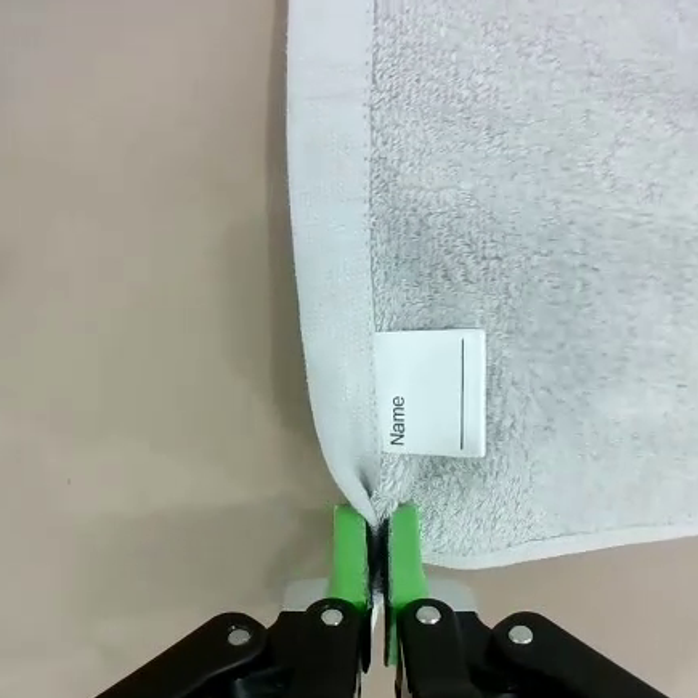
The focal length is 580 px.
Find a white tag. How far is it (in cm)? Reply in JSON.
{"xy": [430, 373], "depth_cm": 14.4}
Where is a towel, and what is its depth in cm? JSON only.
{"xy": [620, 188], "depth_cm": 13.3}
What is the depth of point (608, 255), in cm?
14.0
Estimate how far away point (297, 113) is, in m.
0.12
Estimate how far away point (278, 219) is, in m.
0.13
